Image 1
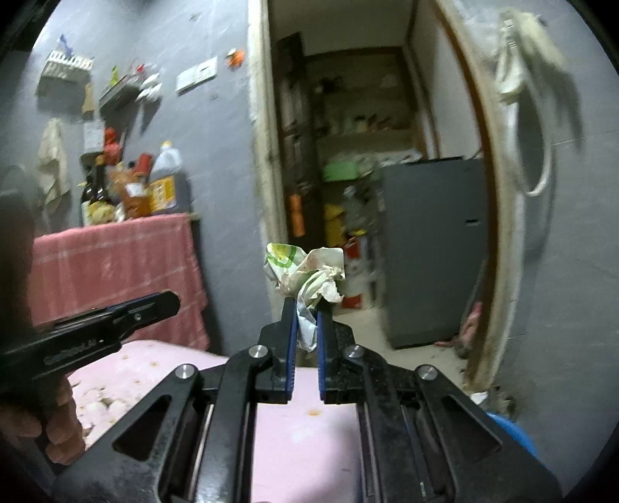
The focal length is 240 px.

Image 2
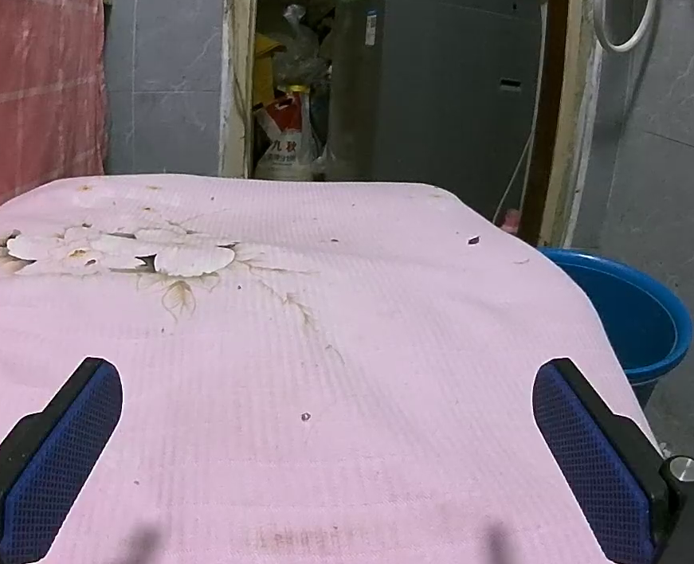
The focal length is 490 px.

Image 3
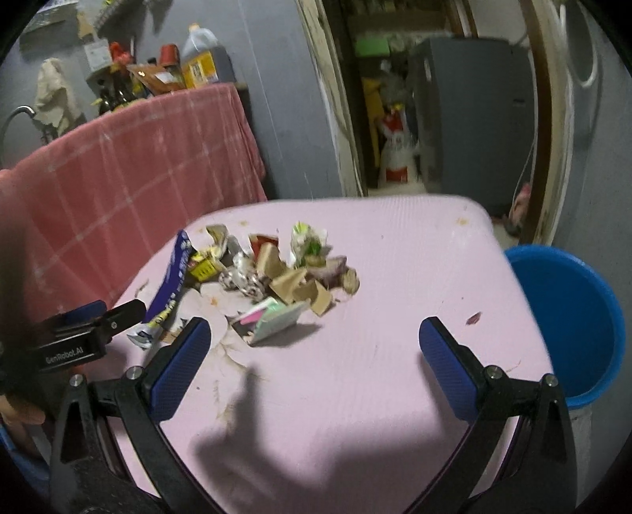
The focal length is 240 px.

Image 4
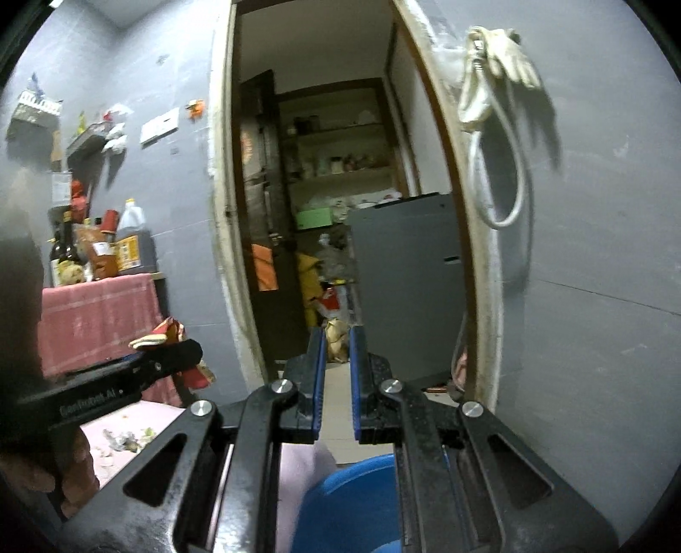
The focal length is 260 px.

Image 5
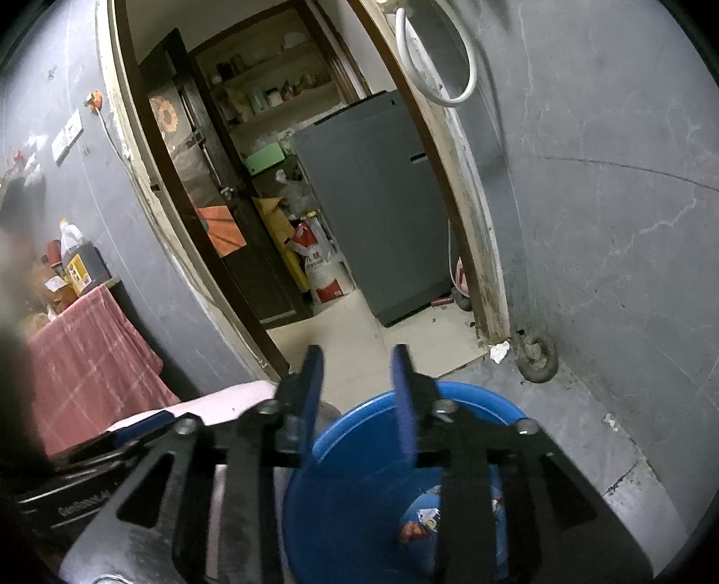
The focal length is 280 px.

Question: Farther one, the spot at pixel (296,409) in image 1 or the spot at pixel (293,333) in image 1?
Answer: The spot at pixel (296,409) in image 1

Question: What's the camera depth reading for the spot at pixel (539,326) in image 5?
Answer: 70.0 cm

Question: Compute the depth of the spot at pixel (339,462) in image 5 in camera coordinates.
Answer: 29.8 cm

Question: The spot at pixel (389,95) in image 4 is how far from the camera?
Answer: 168.4 cm

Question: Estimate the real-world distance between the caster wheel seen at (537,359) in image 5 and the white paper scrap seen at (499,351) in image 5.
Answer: 13.5 cm

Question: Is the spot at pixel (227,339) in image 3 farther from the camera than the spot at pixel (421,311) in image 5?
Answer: No

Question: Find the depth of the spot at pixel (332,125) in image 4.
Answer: 185.7 cm

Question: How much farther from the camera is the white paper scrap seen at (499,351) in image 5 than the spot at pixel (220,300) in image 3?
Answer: 54.4 cm

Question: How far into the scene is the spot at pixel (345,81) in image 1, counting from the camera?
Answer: 163.4 cm

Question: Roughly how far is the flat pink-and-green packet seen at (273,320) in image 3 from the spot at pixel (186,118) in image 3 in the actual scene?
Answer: 43.1 cm

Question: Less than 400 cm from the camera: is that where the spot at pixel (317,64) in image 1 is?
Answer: Yes

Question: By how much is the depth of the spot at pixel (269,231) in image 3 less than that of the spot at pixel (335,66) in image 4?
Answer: 126.6 cm

